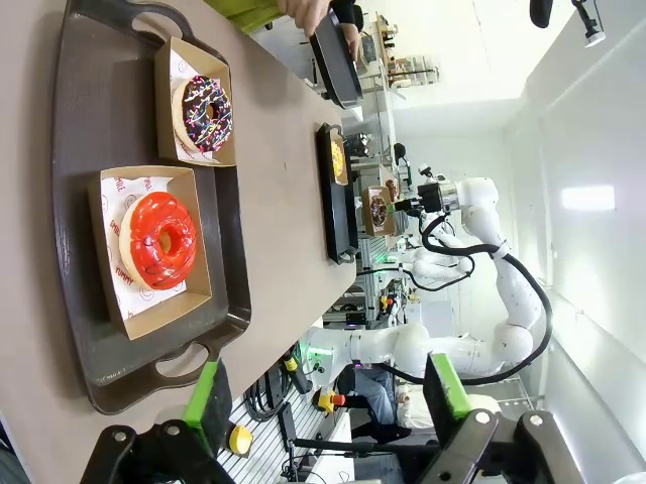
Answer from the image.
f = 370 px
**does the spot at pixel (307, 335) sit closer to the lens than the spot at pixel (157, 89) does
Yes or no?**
no

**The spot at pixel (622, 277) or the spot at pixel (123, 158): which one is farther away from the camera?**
spot at pixel (622, 277)

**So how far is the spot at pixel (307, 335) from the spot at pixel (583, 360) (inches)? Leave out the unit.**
120.5

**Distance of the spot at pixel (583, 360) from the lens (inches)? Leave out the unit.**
107.0

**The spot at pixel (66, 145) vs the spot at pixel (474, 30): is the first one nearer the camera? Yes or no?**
yes

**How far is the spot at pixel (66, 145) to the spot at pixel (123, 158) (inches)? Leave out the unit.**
2.8

